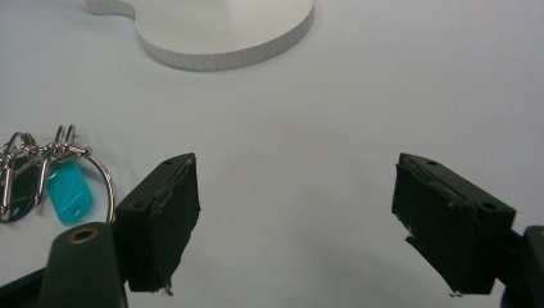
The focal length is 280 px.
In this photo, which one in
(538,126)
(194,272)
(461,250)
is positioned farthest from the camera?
(538,126)

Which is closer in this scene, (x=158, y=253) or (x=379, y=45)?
(x=158, y=253)

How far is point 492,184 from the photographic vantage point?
0.151 meters

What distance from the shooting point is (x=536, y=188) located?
5.82 inches

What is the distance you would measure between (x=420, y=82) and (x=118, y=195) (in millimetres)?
215

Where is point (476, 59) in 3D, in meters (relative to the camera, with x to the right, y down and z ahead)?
(0.157, -0.073, 0.211)

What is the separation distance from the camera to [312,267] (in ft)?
0.434

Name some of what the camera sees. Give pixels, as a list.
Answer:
- key ring (51,179)

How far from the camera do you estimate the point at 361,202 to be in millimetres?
150

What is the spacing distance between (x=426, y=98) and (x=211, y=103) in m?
0.151

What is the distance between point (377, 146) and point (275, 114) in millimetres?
70

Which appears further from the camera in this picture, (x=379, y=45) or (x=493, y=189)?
(x=379, y=45)

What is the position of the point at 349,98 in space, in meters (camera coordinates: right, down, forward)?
(0.055, -0.040, 0.196)

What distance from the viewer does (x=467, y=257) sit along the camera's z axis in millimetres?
67

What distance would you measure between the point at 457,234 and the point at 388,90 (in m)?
0.148

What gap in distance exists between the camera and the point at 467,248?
0.067 metres

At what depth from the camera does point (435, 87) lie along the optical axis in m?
0.196

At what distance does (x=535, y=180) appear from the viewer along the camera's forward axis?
0.151 metres
